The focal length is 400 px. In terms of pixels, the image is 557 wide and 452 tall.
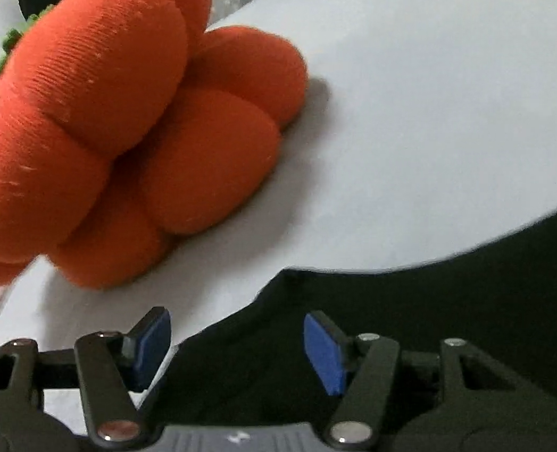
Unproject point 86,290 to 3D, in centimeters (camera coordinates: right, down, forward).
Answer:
(-19.9, 6.8, 37.5)

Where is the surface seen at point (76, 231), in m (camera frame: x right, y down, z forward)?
(-0.165, 0.005, 0.295)

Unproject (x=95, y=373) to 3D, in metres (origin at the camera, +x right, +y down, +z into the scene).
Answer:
(-0.038, 0.032, 0.074)

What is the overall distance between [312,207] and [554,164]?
0.161 metres

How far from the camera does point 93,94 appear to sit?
0.203m

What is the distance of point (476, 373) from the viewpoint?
0.080m

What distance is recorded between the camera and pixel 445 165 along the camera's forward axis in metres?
0.225

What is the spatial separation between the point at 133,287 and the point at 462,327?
27.2cm

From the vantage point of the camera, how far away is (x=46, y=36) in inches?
7.75

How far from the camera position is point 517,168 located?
19.1cm

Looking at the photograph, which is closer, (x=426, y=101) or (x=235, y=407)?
(x=235, y=407)

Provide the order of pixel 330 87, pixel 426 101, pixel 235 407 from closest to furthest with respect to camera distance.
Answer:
pixel 235 407 → pixel 426 101 → pixel 330 87

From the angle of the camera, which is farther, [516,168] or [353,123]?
[353,123]

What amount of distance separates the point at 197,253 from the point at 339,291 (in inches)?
5.70

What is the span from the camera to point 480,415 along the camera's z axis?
0.192 feet

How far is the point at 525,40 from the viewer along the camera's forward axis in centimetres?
25.2

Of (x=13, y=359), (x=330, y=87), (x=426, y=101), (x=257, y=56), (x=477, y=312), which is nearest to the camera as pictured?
(x=13, y=359)

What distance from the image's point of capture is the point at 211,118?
0.292 meters

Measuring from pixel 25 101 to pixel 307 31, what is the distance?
46.1 centimetres

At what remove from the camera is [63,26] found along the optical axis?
0.195m

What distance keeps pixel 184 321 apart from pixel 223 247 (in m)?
0.064

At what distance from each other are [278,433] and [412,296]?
0.134 meters

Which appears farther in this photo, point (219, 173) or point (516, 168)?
point (219, 173)
